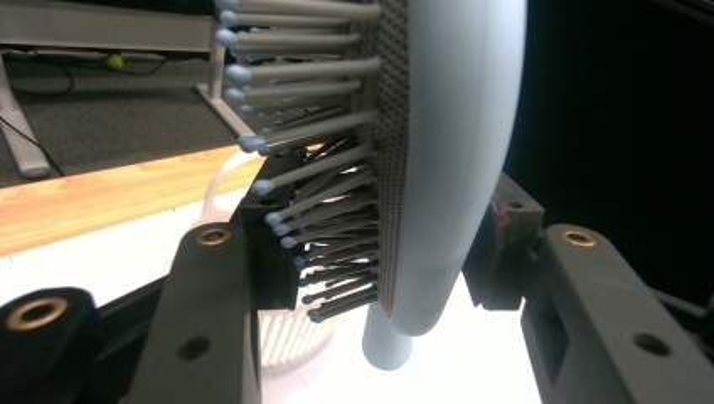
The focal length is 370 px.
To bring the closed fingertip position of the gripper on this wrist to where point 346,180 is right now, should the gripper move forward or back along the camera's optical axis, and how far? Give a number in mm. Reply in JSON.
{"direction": "back", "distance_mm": 29}

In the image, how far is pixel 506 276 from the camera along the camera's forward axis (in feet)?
0.288

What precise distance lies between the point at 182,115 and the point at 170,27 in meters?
0.353

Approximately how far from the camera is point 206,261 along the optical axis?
7.0 cm

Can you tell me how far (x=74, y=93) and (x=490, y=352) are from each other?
5.922 feet

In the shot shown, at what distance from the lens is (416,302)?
8.6cm

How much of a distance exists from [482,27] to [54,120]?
172.3 centimetres

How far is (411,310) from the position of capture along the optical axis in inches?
3.50

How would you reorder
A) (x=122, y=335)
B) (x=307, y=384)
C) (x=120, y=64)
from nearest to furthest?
1. (x=122, y=335)
2. (x=307, y=384)
3. (x=120, y=64)

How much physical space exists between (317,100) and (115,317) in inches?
2.21

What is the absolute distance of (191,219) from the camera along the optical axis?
1.161 ft

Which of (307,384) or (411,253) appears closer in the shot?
(411,253)

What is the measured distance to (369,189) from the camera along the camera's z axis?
0.080 meters

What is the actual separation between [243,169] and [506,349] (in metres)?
0.354

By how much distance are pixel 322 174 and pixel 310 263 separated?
23 millimetres

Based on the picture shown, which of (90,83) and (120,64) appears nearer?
(90,83)

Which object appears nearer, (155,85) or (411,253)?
(411,253)

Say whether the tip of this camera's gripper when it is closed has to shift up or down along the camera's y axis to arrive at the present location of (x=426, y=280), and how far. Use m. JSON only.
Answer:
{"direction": "down", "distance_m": 0.022}

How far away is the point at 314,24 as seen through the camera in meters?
0.071

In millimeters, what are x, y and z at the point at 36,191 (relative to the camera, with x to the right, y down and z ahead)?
(-303, -11, 341)

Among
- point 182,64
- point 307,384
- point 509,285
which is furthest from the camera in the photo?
point 182,64

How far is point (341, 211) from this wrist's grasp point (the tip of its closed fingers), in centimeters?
2.8

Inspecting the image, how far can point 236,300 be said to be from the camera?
60 millimetres

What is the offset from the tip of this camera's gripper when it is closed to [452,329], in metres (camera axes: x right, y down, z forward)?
(0.089, 0.130, 0.253)

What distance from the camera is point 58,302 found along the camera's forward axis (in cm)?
6.1

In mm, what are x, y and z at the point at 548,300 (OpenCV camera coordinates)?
(40, 20, 76)

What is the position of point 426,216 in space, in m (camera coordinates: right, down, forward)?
(0.013, 0.003, 0.068)
